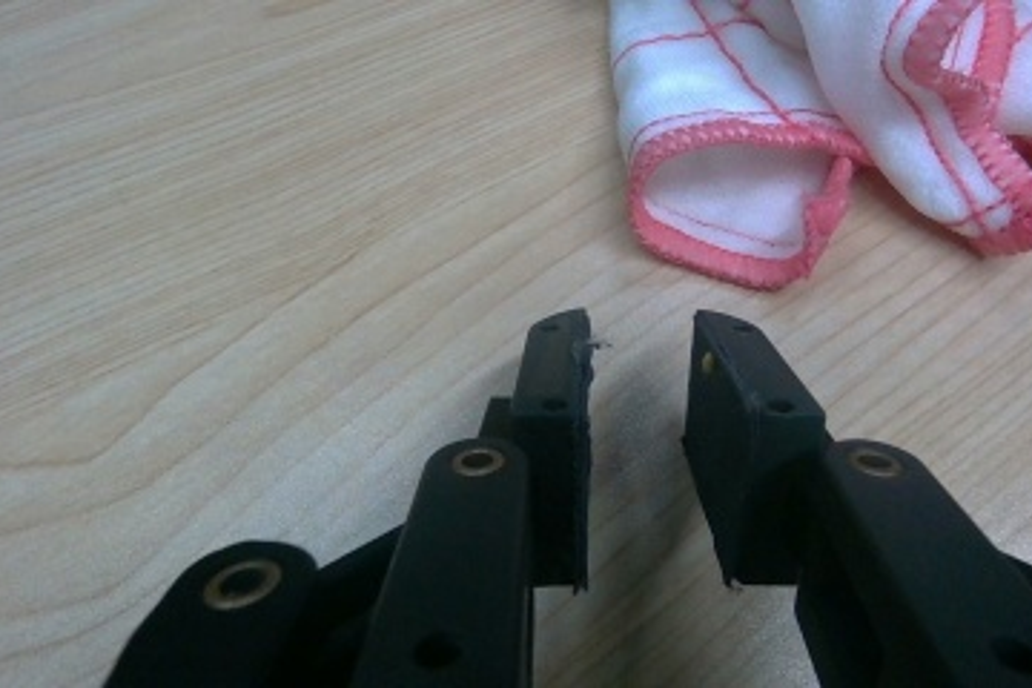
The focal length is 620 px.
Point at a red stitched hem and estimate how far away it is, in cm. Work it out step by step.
Location: (761, 273)
Edges: (632, 174), (837, 219)
Size in pixels = sqrt((837 - 632)^2 + (219 - 174)^2) = 210 px
True size ≈ 3.9 cm
Distance from the camera = focal length * true size / size in pixels = 620 * 3.9 / 210 = 11.5 cm
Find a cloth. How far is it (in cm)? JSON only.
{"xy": [1010, 104], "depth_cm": 12.8}
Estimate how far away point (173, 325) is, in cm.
12.3
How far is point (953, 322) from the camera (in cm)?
12.1
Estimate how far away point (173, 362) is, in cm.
11.9
